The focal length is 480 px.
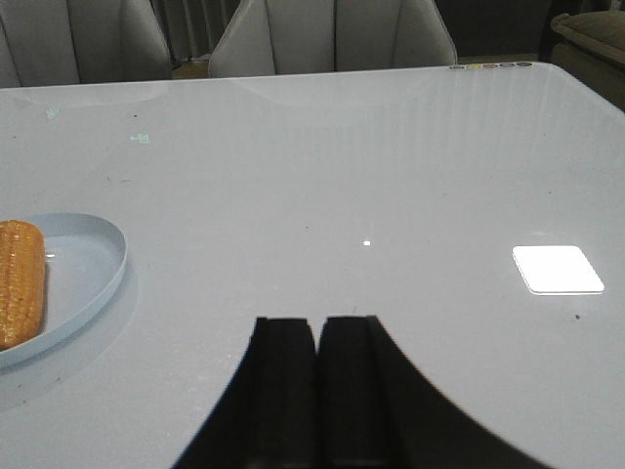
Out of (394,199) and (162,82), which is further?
(162,82)

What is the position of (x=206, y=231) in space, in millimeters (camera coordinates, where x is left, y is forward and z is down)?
(95, 446, 7)

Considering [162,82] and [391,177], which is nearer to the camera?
[391,177]

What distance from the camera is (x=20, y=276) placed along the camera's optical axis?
34.8 centimetres

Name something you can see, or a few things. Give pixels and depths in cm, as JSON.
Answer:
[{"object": "corn", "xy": [20, 283], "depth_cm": 34.1}]

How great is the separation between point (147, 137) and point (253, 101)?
18.1 centimetres

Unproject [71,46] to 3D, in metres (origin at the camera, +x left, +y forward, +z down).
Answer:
(0.559, 1.143, -0.416)

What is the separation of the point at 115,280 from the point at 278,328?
30.0cm

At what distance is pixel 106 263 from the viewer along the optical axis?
41.5 cm

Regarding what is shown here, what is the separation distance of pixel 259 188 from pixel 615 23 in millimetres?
1322

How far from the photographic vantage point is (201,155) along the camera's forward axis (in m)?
0.59

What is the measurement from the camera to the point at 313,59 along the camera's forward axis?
1010 millimetres

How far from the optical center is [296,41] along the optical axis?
1.00m

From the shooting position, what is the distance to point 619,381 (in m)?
0.28

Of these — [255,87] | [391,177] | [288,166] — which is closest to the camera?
[391,177]

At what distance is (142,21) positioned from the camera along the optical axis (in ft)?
3.45

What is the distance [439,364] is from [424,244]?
0.13 m

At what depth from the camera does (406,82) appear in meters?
0.78
